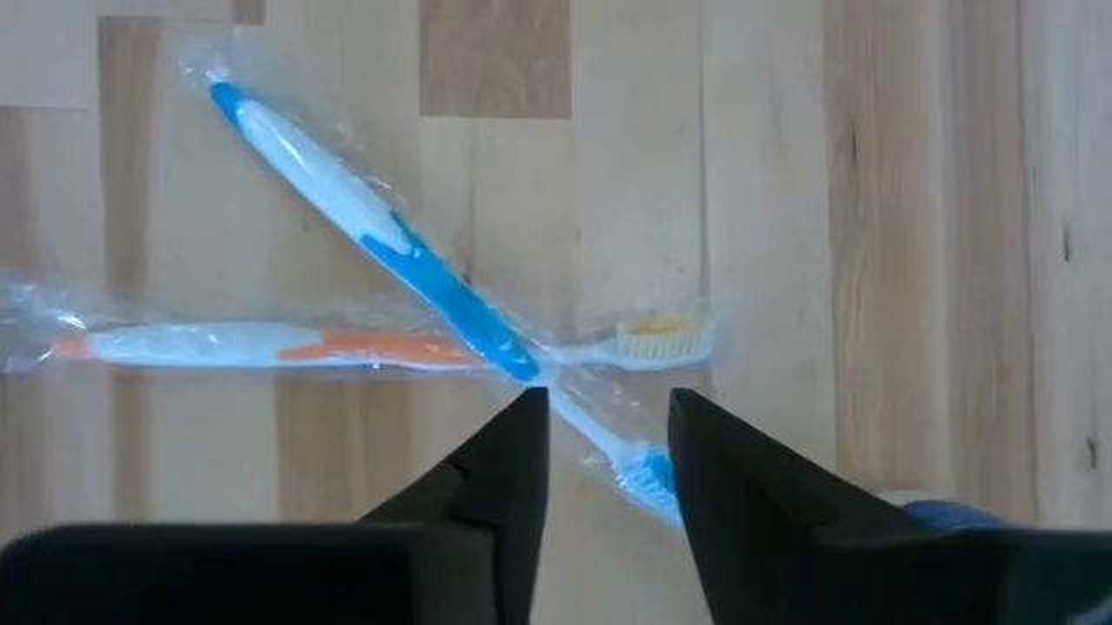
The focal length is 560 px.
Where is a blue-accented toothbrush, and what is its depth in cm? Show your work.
Location: (337, 191)
Edges: (216, 82), (538, 373)
Size in pixels = √((538 - 216)² + (373 - 82)²) = 434 px
Physical size ≈ 12.3 cm
Depth = focal length × physical size / size in pixels = 560 × 12.3 / 434 = 15.9 cm
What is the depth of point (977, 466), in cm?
19.6
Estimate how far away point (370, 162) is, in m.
0.167
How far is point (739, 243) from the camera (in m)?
0.184
